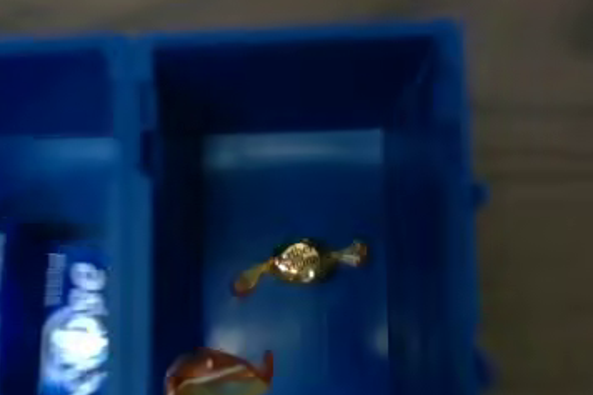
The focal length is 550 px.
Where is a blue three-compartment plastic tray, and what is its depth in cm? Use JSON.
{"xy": [219, 144], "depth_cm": 28.5}
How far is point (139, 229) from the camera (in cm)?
22.0
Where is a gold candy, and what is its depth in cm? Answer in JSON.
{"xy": [300, 264], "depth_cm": 27.3}
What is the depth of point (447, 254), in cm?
20.1
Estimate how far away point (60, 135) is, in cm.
28.9
